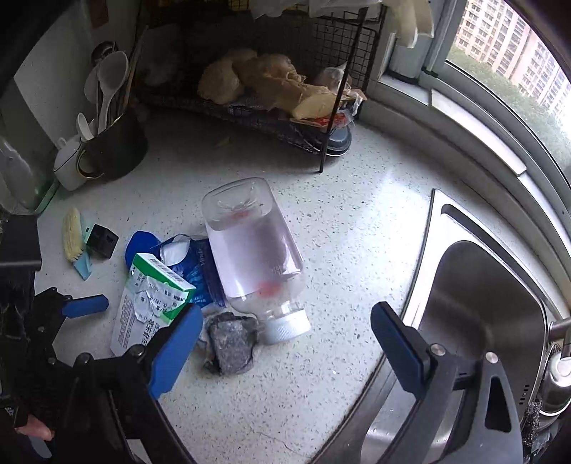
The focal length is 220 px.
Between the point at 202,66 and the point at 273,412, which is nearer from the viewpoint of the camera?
the point at 273,412

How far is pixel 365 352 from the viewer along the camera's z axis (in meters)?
0.177

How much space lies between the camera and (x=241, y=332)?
16.8 cm

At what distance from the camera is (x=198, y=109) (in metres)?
0.258

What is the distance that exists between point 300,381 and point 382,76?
40.9 centimetres

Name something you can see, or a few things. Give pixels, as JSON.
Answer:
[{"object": "sink", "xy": [482, 314]}, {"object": "toppled bottle", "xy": [253, 257]}]

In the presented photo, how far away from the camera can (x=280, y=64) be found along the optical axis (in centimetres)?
20.6

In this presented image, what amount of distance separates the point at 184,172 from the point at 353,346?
27.8cm

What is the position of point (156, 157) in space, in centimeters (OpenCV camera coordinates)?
(-19.4, -12.5, 25.9)

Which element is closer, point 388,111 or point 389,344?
point 389,344

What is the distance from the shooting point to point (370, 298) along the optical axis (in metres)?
0.196

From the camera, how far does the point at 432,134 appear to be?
0.237 metres

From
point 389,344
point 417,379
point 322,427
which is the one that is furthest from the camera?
point 322,427

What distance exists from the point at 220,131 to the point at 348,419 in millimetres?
387

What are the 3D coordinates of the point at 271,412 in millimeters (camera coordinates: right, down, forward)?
(-16, 154, 152)

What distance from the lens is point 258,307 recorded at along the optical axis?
0.182 meters

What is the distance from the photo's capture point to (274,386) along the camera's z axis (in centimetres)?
16.3

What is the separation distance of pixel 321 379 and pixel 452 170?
343 mm
